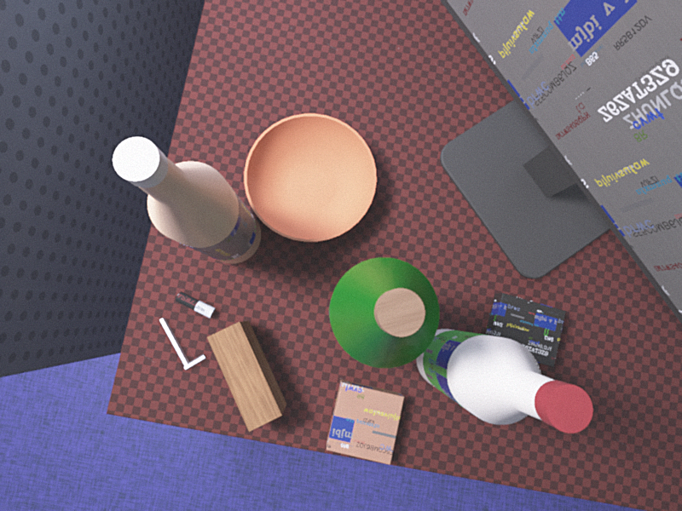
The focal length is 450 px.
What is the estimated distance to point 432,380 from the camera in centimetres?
50.6

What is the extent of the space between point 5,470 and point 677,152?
1.89 meters

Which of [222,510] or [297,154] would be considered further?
[222,510]

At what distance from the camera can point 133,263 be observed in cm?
104.9

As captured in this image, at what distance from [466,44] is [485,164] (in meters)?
0.18

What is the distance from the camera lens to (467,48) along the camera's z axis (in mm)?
637

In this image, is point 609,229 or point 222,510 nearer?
point 609,229

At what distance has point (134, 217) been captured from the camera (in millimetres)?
1011

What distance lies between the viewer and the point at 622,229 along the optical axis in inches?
19.37

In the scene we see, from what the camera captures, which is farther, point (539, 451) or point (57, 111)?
point (57, 111)

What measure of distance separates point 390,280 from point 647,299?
47.2 cm

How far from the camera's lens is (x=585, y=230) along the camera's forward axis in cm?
59.8

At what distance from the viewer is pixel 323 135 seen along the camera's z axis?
1.945ft

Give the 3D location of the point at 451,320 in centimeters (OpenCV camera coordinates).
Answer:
(14.6, 8.6, 58.8)

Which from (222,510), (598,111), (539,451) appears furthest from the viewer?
(222,510)

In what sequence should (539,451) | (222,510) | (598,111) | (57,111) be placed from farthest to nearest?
1. (222,510)
2. (57,111)
3. (539,451)
4. (598,111)

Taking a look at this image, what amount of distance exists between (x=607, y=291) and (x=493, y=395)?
1.127 ft

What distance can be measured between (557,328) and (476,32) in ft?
1.22

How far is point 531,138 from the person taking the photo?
0.61 m

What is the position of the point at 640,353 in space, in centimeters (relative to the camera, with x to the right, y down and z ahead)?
(39.7, 13.0, 59.0)

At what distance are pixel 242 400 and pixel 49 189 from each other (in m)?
0.49

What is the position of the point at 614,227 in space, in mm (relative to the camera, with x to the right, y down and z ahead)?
(309, -31, 503)

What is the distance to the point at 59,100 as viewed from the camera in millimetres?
693
